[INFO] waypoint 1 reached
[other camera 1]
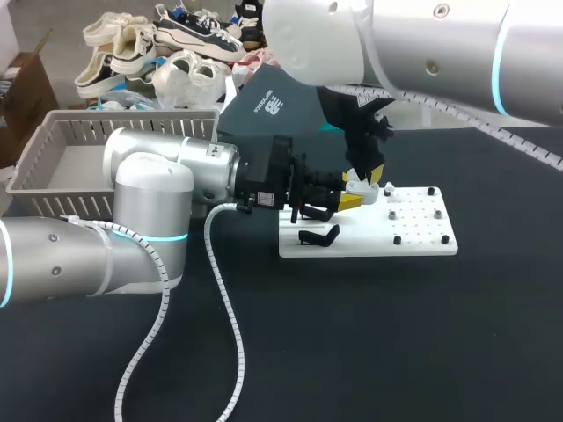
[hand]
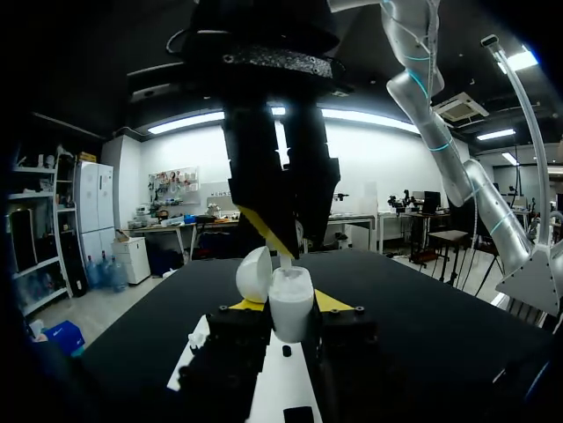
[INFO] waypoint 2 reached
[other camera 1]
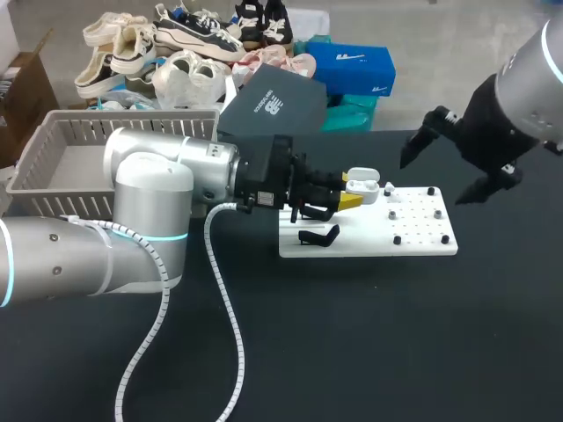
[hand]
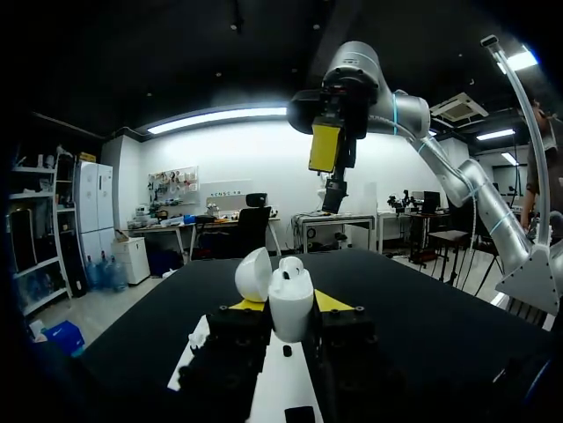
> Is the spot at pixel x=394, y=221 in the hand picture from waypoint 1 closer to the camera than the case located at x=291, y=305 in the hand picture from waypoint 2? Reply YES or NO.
NO
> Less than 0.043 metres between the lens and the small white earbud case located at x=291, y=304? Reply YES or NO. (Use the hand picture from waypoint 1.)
NO
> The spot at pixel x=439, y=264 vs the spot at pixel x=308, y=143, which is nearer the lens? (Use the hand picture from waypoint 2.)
The spot at pixel x=439, y=264
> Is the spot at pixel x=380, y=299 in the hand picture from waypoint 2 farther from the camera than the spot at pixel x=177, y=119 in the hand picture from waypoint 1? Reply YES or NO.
NO
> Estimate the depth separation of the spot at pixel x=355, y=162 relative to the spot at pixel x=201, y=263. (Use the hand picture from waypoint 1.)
Approximately 2.58 metres
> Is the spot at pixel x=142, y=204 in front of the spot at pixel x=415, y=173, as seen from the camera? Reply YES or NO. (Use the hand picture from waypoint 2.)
YES
